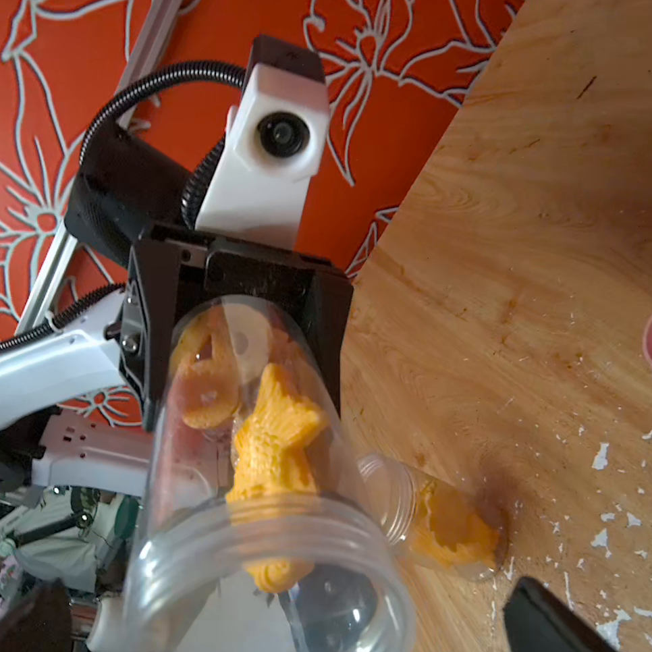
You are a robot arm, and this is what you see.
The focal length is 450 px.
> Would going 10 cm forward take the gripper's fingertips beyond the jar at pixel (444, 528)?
No
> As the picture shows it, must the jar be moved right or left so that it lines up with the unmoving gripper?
Left
